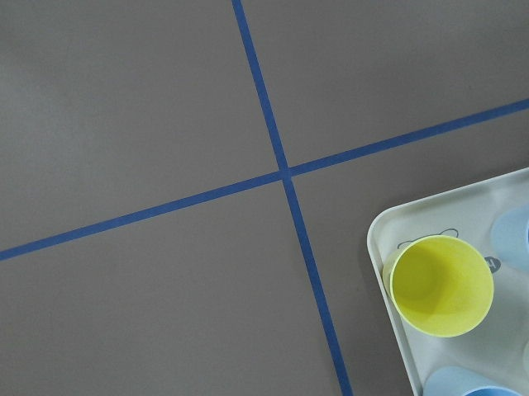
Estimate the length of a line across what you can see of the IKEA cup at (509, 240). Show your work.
Actual span ≈ 5.1 cm
Edges: (509, 210), (509, 264)
Span in pixels = 264 - 210 = 54 px
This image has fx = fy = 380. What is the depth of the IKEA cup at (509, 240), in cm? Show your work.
Distance from the camera = focal length * actual span / span in pixels = 380 * 5.1 / 54 = 35.9 cm
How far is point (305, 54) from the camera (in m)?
0.41
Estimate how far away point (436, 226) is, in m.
0.38
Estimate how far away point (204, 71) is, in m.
0.42
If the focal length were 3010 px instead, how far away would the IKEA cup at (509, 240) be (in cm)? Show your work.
Distance from the camera = focal length * actual span / span in pixels = 3010 * 5.1 / 54 = 284.3 cm
